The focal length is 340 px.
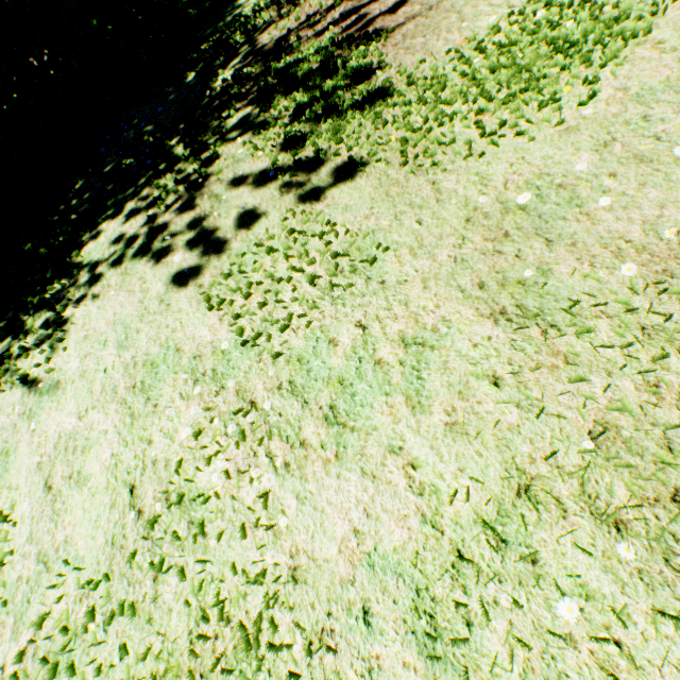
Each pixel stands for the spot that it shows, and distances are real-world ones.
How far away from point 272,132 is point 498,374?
4.46m

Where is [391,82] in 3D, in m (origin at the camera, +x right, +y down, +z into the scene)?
(0.63, -3.15, 4.16)

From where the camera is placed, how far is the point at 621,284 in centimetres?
218

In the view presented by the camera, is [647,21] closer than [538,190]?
No

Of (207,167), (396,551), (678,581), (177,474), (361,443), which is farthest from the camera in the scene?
(207,167)

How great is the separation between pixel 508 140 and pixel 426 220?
105 cm

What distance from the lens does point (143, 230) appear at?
5.06 metres

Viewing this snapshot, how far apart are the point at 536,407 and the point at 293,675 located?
210 centimetres

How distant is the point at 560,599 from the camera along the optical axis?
160cm

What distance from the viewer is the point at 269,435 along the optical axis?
267 centimetres

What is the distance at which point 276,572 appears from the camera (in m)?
2.25

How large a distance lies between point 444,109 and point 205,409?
12.5 ft

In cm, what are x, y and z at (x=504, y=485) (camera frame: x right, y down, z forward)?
(94, 83, 194)

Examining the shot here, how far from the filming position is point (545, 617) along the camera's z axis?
1628 millimetres

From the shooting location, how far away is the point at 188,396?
3156 millimetres

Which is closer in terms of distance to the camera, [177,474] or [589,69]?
[177,474]

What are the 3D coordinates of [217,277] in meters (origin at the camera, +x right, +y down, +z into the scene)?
(-1.40, -0.71, 3.87)

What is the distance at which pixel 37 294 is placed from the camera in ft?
18.7

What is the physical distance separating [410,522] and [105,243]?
599 cm

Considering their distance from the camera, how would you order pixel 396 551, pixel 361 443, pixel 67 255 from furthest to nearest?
pixel 67 255 > pixel 361 443 > pixel 396 551

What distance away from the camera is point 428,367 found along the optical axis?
2.41 meters

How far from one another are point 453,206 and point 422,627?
10.00ft

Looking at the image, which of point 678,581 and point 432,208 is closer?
point 678,581
